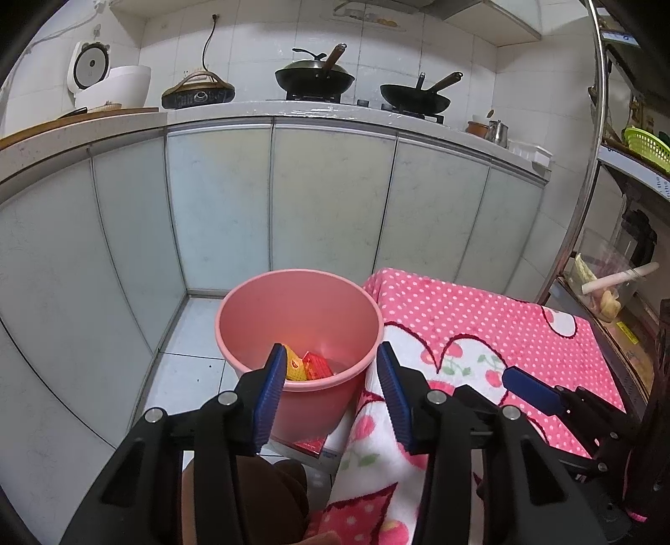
So how far away from us is the spot at (447, 90) in this picture in inches? Answer: Approximately 39.9 in
Looking at this photo, what's the depth of the spot at (135, 238) in inches? Answer: Approximately 22.3 in
Work out which of the spot at (151, 180) and the spot at (439, 255) is closer to the camera. Answer: The spot at (151, 180)
When you look at this picture and think about how far things are from the camera, which would you say is nearer, the spot at (254, 416) or the spot at (354, 197)? Answer: The spot at (254, 416)
